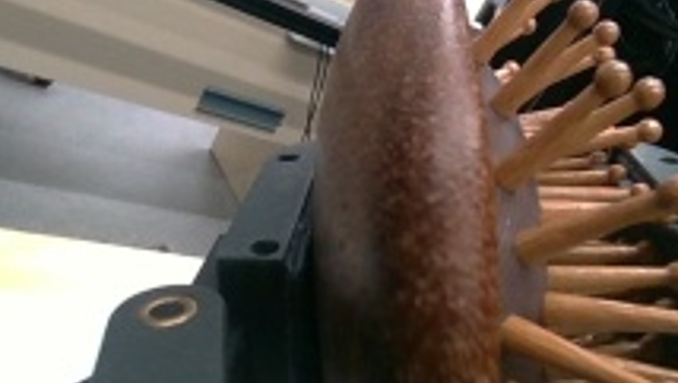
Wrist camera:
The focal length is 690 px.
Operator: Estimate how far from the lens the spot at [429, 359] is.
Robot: 65 millimeters
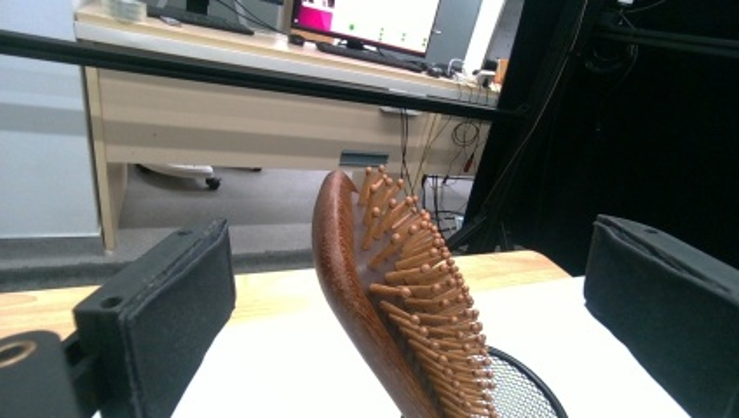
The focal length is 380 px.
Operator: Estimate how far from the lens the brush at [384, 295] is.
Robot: 114 millimeters
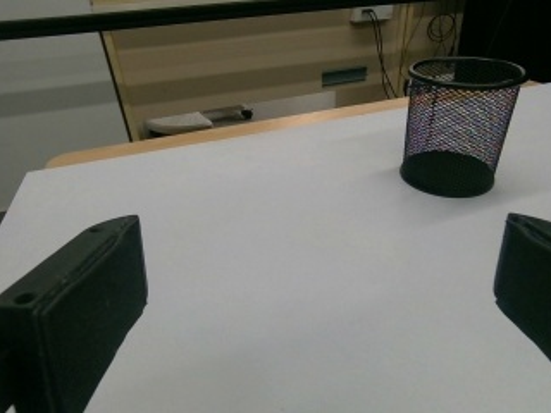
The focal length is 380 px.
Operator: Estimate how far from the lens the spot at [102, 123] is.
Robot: 1359 millimeters
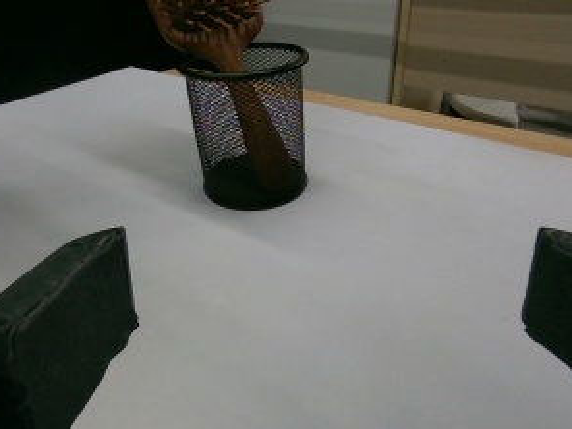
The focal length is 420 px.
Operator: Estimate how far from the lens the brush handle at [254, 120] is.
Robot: 277 millimeters
